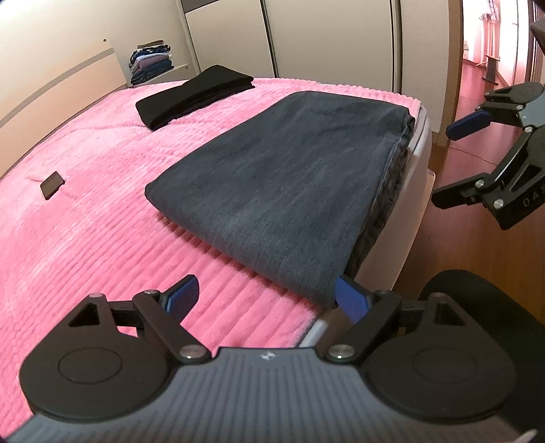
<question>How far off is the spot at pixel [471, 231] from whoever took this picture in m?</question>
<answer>0.919 m</answer>
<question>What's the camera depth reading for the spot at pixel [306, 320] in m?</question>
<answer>0.193 m</answer>
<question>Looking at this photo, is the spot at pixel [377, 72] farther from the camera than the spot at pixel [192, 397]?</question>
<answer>Yes</answer>
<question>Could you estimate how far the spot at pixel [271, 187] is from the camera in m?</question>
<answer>0.267 m</answer>
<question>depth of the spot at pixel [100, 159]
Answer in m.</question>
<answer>0.530 m</answer>
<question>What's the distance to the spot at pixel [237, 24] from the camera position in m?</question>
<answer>1.348 m</answer>
